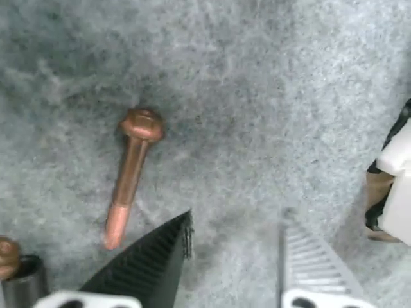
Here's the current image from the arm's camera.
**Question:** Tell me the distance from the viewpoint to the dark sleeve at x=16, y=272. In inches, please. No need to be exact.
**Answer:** 6 in

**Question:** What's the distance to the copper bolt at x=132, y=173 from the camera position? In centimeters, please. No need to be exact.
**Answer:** 14 cm

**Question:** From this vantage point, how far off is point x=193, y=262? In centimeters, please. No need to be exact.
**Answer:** 19 cm

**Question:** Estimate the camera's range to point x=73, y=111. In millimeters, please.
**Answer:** 127 mm

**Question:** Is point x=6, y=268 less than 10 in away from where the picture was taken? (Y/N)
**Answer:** Y

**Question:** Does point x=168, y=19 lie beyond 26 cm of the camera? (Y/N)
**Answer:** N

